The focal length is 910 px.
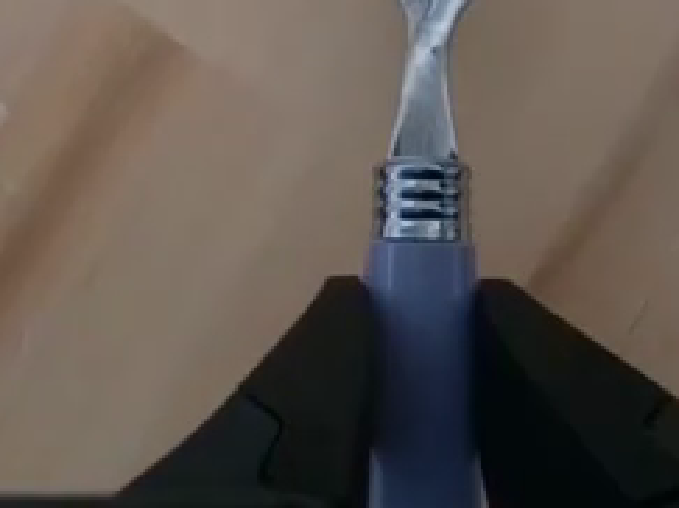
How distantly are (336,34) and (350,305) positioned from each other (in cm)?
7.1

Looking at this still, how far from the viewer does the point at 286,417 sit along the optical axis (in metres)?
0.07

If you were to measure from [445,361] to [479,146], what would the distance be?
0.187ft

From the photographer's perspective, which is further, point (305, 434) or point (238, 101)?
point (238, 101)

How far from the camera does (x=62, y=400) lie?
160mm

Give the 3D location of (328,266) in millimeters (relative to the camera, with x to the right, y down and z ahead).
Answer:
(-2, 2, 153)

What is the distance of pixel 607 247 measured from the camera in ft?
0.48

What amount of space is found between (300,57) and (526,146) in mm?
42

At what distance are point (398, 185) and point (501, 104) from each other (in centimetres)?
5.0

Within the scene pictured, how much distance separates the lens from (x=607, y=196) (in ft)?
0.48

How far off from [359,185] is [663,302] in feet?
0.17

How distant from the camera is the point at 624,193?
5.71 inches

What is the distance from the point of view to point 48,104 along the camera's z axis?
162 millimetres

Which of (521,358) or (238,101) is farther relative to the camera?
(238,101)

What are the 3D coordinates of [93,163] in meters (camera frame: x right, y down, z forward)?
(-0.044, -0.016, 0.160)

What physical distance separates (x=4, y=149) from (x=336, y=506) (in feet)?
0.41

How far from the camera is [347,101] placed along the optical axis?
153mm

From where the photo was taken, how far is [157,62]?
0.16 meters

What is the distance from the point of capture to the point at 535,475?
8.0 centimetres

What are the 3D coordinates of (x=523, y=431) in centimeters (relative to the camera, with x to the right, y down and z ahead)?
(1.7, 1.6, 8.3)
